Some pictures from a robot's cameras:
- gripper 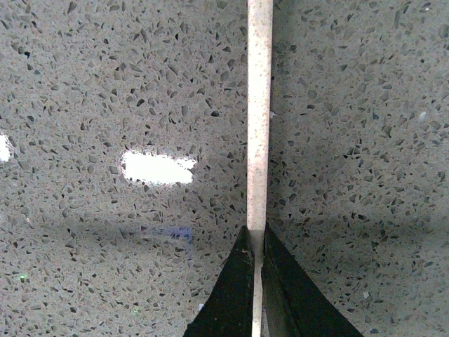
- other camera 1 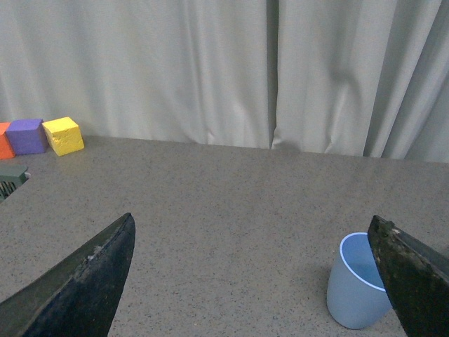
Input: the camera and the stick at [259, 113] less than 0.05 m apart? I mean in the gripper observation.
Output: No.
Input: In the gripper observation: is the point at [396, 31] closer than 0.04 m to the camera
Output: No.
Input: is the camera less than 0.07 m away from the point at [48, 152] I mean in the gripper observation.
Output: No.
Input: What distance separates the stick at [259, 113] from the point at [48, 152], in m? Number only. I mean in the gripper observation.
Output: 0.076
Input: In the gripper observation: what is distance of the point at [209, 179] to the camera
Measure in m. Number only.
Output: 0.100
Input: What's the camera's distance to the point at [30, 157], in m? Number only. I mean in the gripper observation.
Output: 0.100
